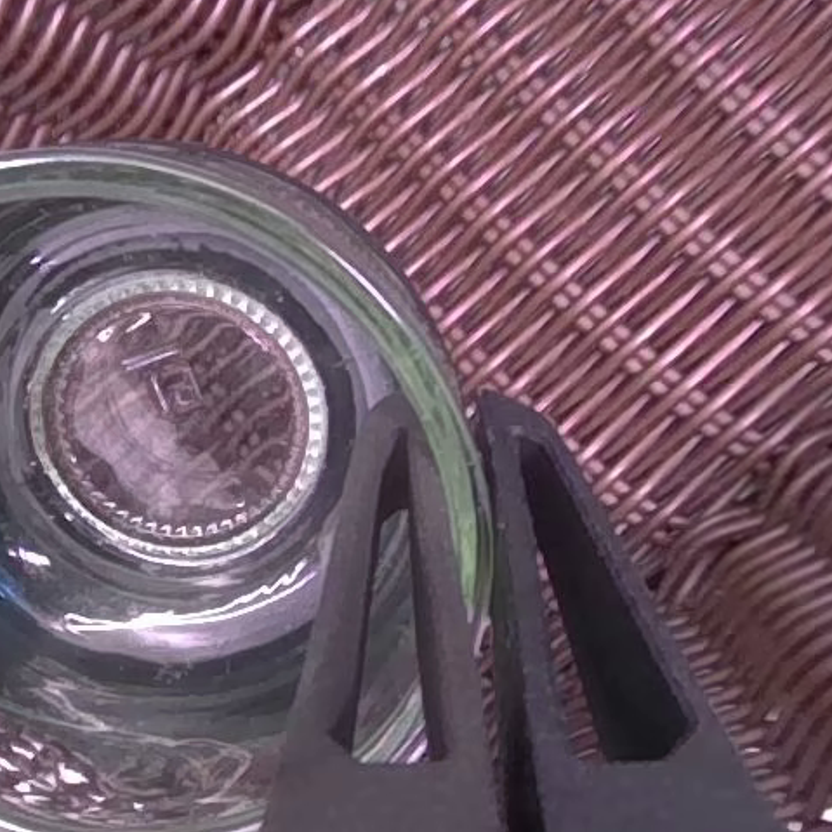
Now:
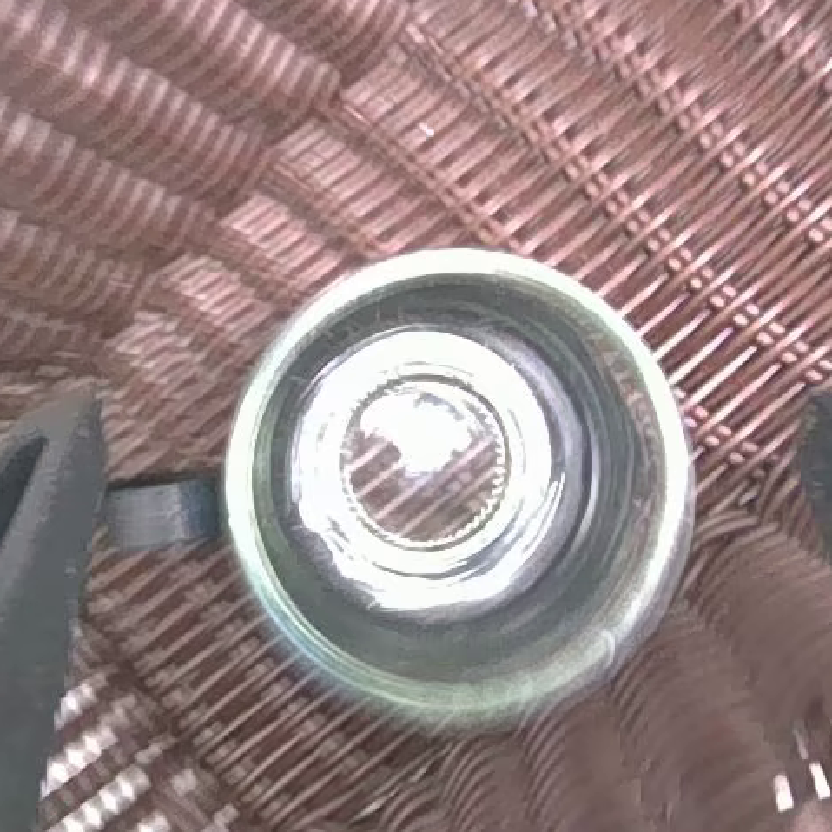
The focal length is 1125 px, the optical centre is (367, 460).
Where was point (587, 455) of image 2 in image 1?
moved
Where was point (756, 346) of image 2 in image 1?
[761, 321]
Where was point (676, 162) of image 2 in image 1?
[668, 105]
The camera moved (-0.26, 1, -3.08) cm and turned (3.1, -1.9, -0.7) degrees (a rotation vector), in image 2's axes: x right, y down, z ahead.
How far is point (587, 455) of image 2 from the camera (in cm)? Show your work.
Match in image 1: it moved, so can't triangulate
Estimated depth ≈ 22.6 cm
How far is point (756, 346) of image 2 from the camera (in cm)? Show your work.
Match in image 1: (761, 321)
Lens distortion: small
Without the rotation = (761, 321) rotated by (-3.1, 1.9, 0.7) degrees = (803, 386)
Shift in x = 803 - 756 = 47 px
Pixels from centre = 803 - 367 = 436 px
Depth = (focal length * move right - pixels from centre * move ahead) / shift = (1125 * (-0.26) - 436 * (-3.08)) / 47 = (-292.5 - (-1342.88)) / 47 = 1050.38 / 47 = 22.3 cm
